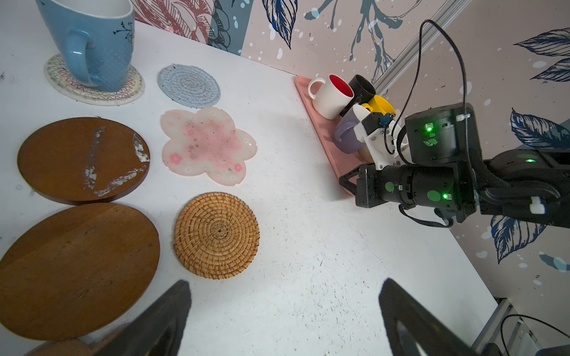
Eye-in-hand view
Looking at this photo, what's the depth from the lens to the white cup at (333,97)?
About 0.535 m.
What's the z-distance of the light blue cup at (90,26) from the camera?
About 0.208 m.
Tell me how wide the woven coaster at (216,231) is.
About 0.104 m.
